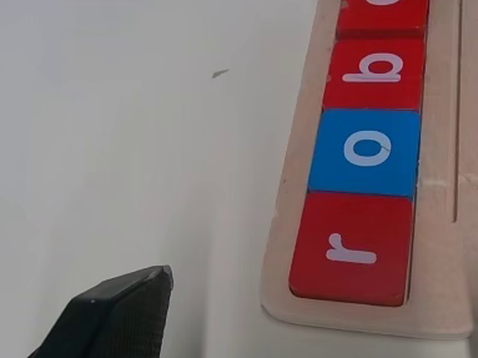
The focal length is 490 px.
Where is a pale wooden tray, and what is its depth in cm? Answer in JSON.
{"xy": [441, 308], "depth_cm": 11.6}
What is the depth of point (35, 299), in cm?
14.7
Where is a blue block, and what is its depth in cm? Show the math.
Location: (366, 149)
Edges: (315, 147), (417, 155)
Size in the image = √((417 − 315)² + (155 − 147)²) = 102 px
Physical size ≈ 2.8 cm
Distance from the camera = focal length × physical size ÷ size in the image = 490 × 2.8 ÷ 102 = 13.5 cm
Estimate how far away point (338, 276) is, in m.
0.120
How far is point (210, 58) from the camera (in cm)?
18.0
